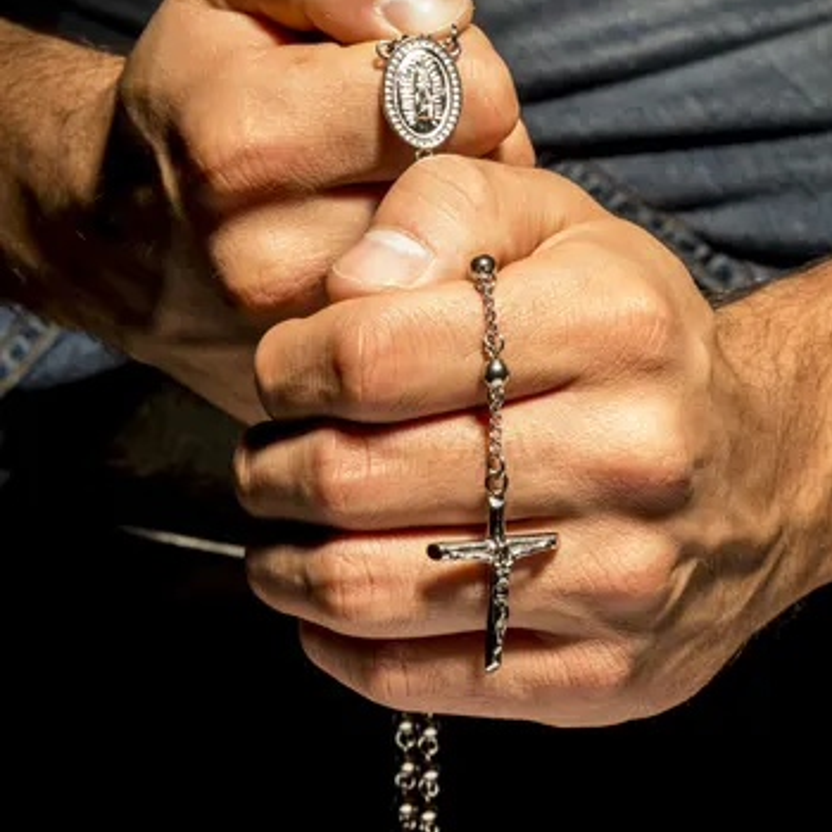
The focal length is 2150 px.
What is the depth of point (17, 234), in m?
0.524
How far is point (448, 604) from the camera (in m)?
0.399
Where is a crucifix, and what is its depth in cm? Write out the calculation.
Pixel: (498, 566)
Endpoints: (488, 673), (502, 498)
Apparent size = √((502 − 488)² + (673 − 498)²) = 176 px
True size ≈ 3.2 cm
Depth = focal length × true size / apparent size = 2150 × 3.2 / 176 = 39.1 cm
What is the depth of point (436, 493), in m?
0.391
